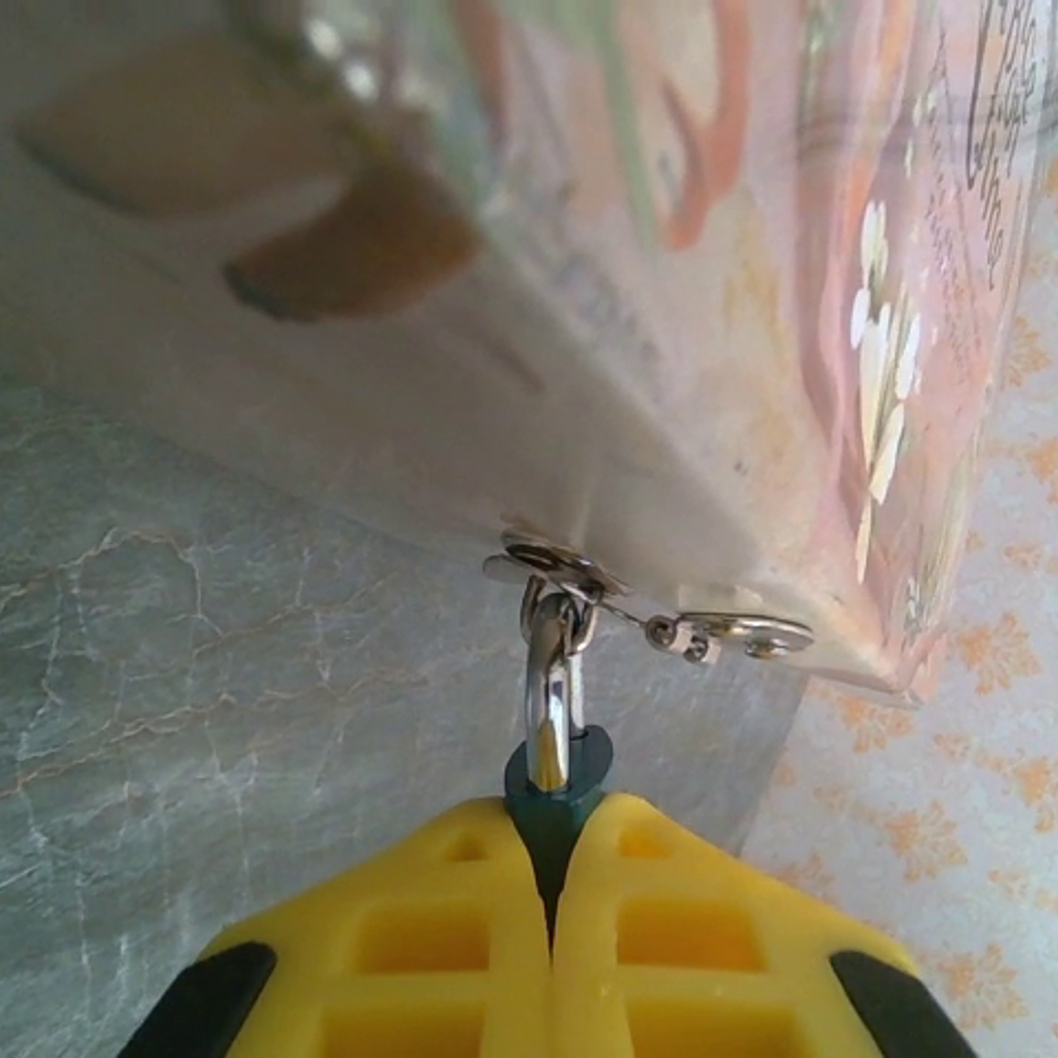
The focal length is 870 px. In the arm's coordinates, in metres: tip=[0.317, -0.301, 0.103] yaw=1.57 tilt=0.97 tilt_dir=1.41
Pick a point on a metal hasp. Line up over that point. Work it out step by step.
Metal hasp: pixel (556, 772)
Going straight down, the gripper lands at: (88, 581)
Error right in the image ≈ 0.002 m
Error up in the image ≈ 0.011 m, ignoring height (the point only appears below the landing spot because of the viewpoint)
Image right, in the arm's axes = (cos(yaw), sin(yaw)) = (cos(1.57), sin(1.57)) = (0.001, 1.000)
Image up, in the arm's axes = (-sin(yaw), cos(yaw)) = (-1.000, 0.001)
Move = error right × image right + error up × image up = 0.002 × (0.001, 1.000) + 0.011 × (-1.000, 0.001) = (-0.011, 0.002) m
Goal = tip + move = (0.317, -0.301) + (-0.011, 0.002) = (0.306, -0.299) m
Distance to move = √((-0.011)² + 0.002²) = 0.011 m
Lined up before the move (within 0.02 m)? 0.011 < 0.02, so yes
